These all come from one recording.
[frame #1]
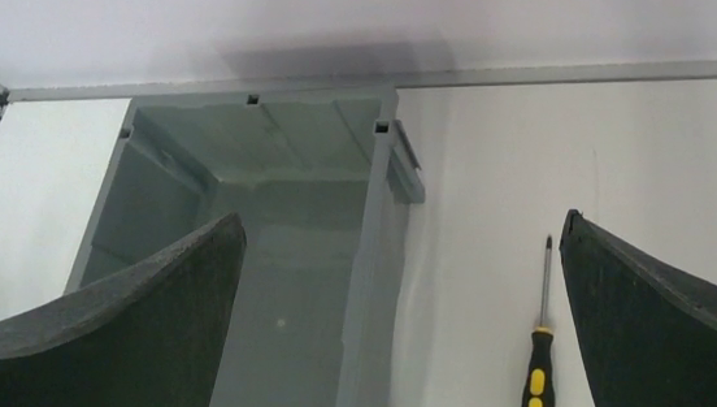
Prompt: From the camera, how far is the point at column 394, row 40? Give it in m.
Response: I'd estimate 0.667 meters.

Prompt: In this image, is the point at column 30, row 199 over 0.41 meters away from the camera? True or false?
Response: true

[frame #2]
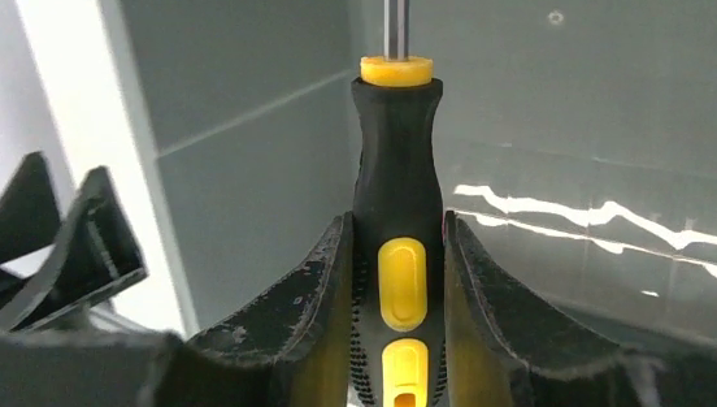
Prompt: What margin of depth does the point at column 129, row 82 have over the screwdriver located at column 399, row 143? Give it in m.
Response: Approximately 0.114 meters.

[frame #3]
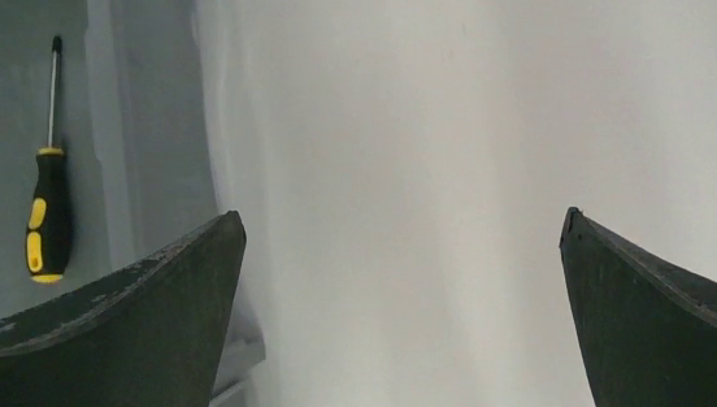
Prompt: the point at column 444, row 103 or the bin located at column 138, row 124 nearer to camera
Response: It looks like the bin located at column 138, row 124 is nearer.

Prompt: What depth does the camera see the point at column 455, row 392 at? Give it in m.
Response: Roughly 0.420 meters.

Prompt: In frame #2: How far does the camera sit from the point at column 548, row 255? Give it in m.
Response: It's roughly 0.350 meters from the lens.

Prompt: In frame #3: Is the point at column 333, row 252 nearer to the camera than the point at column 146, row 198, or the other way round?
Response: Looks like the point at column 146, row 198.

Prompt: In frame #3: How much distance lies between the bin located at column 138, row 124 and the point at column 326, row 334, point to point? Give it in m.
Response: About 0.209 meters apart.

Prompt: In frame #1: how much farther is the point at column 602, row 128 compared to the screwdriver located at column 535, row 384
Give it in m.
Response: It's 0.099 meters deeper.

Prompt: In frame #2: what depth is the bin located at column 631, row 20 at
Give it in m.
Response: The bin located at column 631, row 20 sits about 0.262 meters away.

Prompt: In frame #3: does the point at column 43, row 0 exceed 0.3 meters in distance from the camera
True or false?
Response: true

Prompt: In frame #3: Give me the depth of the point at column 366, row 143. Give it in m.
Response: Somewhere near 0.444 meters.

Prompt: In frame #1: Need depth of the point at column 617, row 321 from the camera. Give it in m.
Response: 0.108 meters from the camera.

